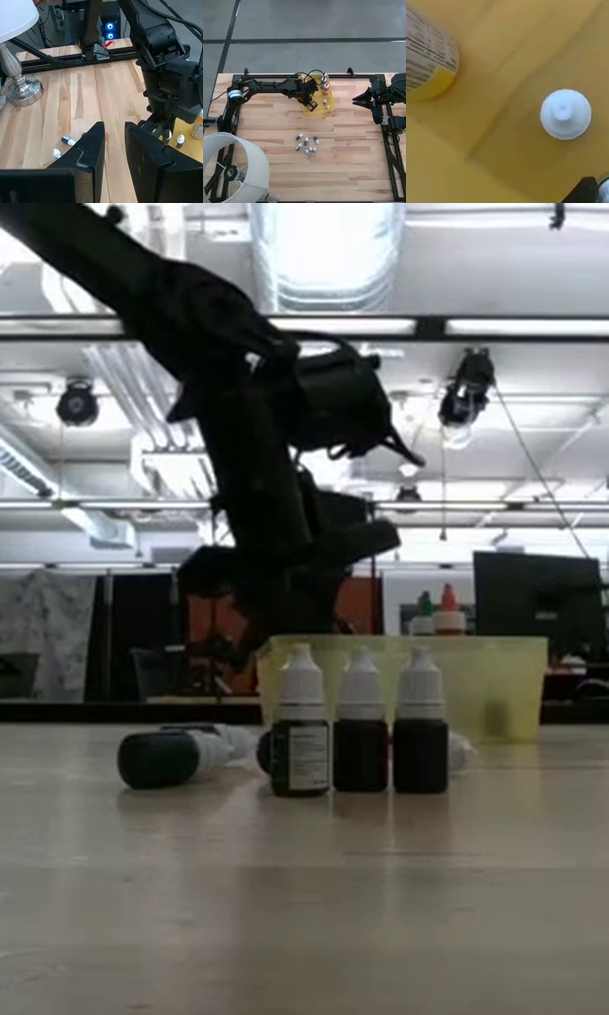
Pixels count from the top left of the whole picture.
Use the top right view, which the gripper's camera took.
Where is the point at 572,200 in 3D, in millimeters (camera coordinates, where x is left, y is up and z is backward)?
(-16, -25, -83)

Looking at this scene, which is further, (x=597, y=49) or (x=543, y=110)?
(x=597, y=49)

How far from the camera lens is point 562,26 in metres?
0.154

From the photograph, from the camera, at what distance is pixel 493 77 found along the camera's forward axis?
6.23 inches

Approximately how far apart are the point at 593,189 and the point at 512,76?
7.8 cm

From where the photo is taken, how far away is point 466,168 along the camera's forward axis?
15.6 centimetres

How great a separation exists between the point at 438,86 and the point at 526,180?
0.054m

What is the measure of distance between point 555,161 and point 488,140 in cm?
3.1

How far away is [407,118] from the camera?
0.538ft

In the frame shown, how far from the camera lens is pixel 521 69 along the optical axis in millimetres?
156

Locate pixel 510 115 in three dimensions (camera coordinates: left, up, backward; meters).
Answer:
(-0.002, -0.007, -0.155)

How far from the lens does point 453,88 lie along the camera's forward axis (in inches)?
6.36

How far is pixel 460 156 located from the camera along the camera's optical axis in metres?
0.157

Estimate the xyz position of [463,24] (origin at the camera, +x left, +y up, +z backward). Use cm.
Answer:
(1.8, 3.4, -16.4)

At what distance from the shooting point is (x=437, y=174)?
0.158 m

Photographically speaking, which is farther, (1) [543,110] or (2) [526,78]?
(2) [526,78]

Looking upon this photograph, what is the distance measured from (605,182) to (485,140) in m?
0.070

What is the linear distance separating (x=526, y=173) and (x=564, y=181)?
0.057ft

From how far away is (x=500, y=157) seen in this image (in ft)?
0.503
